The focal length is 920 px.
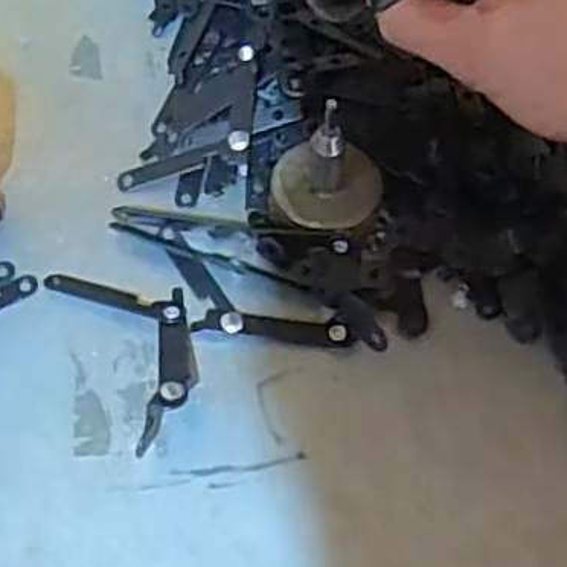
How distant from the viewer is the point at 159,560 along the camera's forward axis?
288 millimetres

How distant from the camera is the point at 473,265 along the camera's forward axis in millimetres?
325

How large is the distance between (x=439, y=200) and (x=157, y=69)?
132 mm

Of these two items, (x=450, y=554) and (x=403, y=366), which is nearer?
(x=450, y=554)

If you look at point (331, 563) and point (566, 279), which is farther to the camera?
point (566, 279)

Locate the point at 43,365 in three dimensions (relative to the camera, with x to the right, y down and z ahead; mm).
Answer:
(-82, 28, 318)

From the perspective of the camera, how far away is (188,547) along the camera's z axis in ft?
0.950

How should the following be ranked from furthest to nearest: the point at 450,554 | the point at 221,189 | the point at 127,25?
the point at 127,25, the point at 221,189, the point at 450,554

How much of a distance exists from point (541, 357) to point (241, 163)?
0.429ft

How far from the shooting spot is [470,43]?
0.284 metres

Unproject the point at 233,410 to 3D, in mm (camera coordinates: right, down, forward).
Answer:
(-16, 42, 311)

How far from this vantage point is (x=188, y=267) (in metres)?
0.334

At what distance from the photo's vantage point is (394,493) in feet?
0.966

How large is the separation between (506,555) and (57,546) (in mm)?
138

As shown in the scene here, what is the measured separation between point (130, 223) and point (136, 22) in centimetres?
10.2

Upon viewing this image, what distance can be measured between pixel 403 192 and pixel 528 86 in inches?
2.69

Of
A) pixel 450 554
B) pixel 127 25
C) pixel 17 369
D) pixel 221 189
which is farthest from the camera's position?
pixel 127 25

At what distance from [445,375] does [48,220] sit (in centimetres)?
15.6

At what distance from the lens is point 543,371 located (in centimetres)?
31.6

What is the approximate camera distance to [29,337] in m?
0.323

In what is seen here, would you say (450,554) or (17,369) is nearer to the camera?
(450,554)

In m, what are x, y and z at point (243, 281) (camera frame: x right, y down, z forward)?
(-0.014, -0.001, 0.330)

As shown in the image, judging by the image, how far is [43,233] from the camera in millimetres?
342
